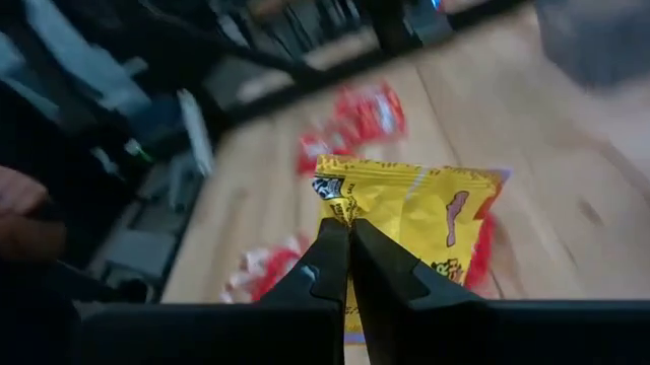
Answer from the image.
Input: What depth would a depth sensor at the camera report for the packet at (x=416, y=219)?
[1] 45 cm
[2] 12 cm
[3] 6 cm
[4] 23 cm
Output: 2
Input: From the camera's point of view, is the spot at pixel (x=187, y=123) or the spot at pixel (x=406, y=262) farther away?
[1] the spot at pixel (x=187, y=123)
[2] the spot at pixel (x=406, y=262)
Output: 1
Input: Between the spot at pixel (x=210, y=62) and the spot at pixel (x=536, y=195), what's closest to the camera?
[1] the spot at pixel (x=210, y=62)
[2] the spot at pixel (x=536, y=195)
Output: 2
